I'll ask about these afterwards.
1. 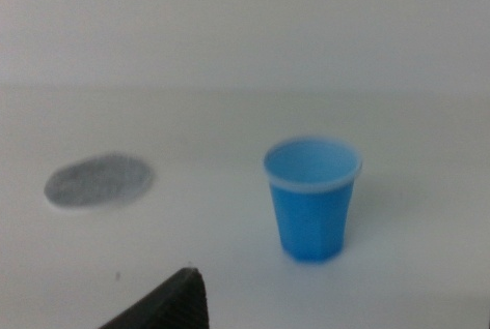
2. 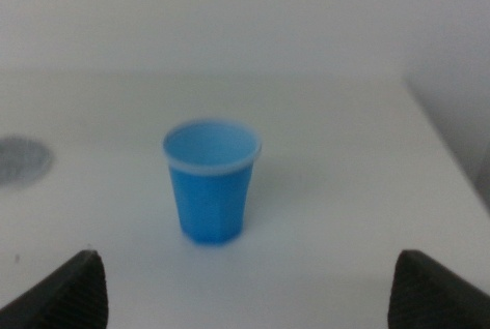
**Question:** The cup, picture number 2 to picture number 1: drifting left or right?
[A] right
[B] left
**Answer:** A

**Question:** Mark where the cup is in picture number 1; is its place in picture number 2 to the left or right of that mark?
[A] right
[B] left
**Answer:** B

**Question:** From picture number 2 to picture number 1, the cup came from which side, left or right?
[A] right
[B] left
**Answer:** B

